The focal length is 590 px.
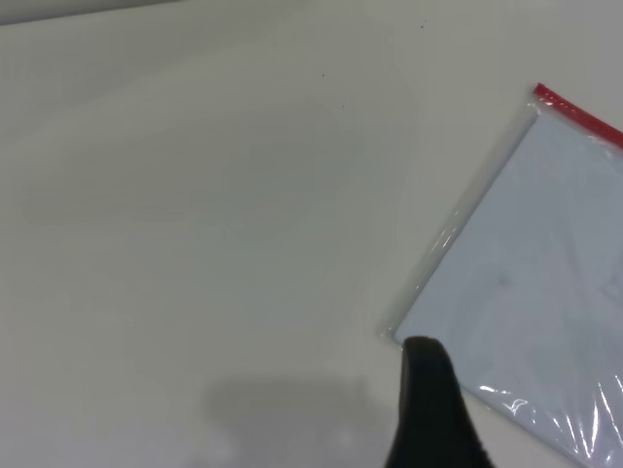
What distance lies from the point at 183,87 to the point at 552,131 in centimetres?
29.3

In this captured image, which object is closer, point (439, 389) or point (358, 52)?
point (439, 389)

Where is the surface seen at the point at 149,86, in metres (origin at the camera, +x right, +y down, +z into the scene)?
(-0.135, -0.124, 0.481)

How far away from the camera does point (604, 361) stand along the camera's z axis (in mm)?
422

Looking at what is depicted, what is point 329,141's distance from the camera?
0.468m

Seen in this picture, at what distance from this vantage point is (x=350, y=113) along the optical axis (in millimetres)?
474

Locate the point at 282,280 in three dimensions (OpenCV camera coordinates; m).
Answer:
(-0.026, 0.029, 0.439)

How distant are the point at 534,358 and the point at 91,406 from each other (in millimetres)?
310

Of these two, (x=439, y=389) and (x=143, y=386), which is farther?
(x=143, y=386)

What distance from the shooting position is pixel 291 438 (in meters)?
0.408

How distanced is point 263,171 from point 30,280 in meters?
0.188

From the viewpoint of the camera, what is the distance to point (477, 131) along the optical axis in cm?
47.0

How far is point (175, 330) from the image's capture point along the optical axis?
0.428m

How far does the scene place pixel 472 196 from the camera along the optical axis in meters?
0.458

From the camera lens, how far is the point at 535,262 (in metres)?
0.443

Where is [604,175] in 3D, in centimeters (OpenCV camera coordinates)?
(21.8, -5.0, 45.9)

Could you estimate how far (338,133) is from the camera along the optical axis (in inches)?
18.50

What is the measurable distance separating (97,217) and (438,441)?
1.348 ft

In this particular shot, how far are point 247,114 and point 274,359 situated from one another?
19.3 centimetres

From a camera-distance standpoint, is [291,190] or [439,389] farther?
[291,190]

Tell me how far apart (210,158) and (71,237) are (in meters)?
0.119
